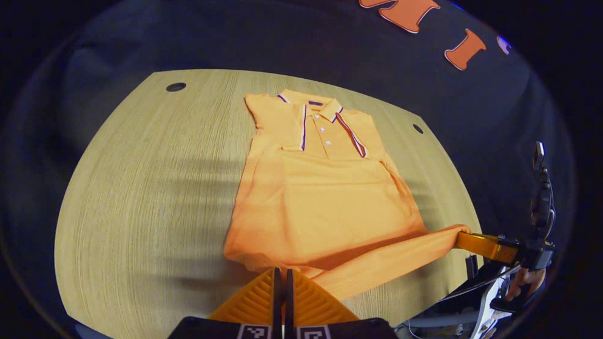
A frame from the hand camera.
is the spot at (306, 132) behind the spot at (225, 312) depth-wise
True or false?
true

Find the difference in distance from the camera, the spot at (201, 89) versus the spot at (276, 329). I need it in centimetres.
~36.3 centimetres

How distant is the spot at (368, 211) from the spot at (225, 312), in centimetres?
~30.9 centimetres

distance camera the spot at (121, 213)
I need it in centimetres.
~18.8 centimetres

